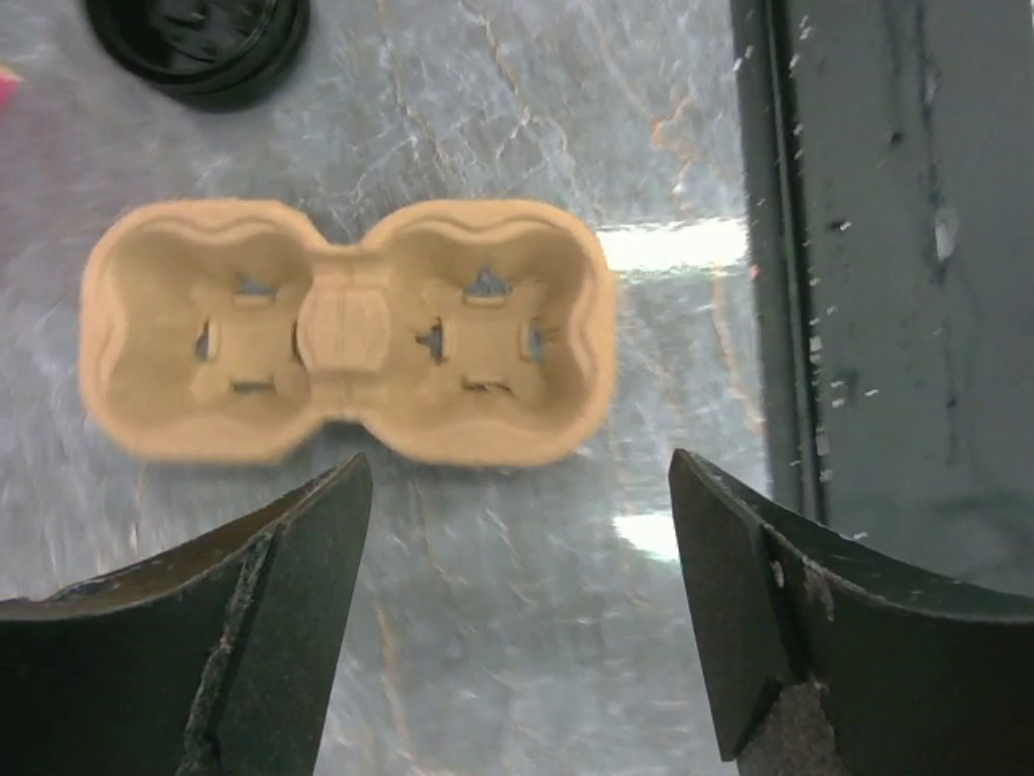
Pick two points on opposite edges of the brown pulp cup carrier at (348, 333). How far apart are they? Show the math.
Actual size ≈ 21.3 cm
Opposite edges: (81, 333), (613, 333)
Size in the image = 613 - 81 = 532 px
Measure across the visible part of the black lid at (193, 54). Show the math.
Actual size ≈ 7.4 cm
Opposite edges: (112, 54), (296, 54)
Size in the image = 296 - 112 = 184 px
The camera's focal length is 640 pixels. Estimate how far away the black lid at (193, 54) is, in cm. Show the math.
Depth = focal length * actual size / size in the image = 640 * 7.4 / 184 = 25.7 cm
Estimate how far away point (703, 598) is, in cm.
12.4
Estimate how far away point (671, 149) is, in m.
0.296
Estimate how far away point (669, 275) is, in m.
0.295
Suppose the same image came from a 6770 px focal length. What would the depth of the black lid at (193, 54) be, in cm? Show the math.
Depth = focal length * actual size / size in the image = 6770 * 7.4 / 184 = 272.3 cm
